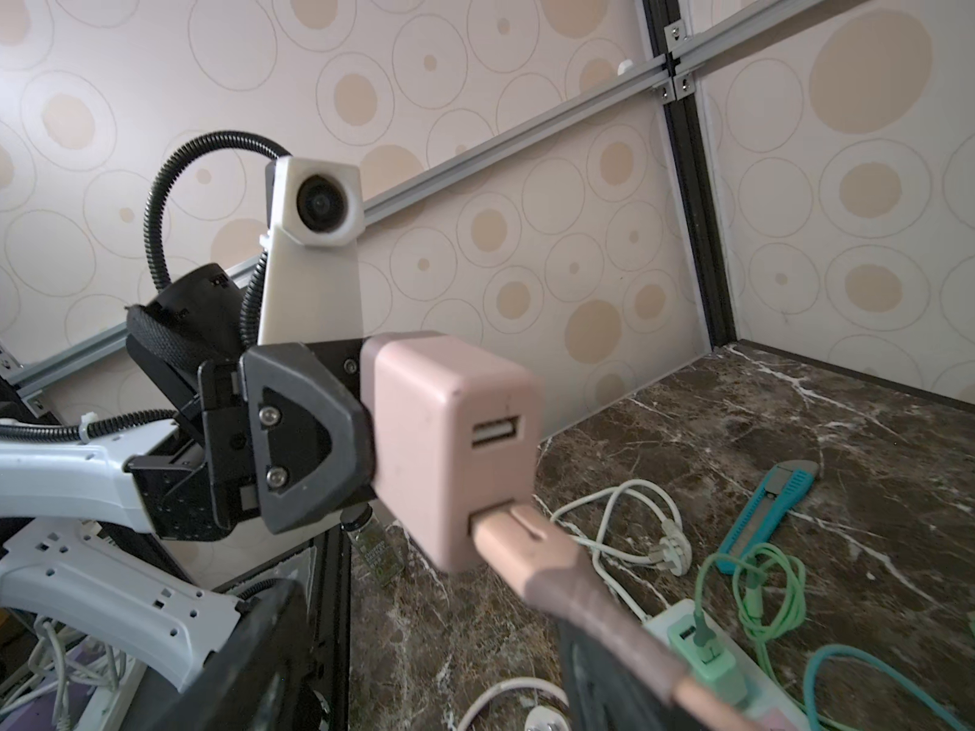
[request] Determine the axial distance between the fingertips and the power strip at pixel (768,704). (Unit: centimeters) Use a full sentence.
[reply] The forward distance from the fingertips along the approach axis to the power strip at pixel (768,704) is 8.7 centimeters.
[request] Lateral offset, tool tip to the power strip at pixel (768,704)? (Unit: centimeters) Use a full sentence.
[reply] Compared with the fingertips, the power strip at pixel (768,704) sits off to the side by 23.1 centimeters to the right.
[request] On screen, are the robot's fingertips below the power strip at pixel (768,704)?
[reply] No.
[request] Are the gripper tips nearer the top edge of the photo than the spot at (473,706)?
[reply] Yes.
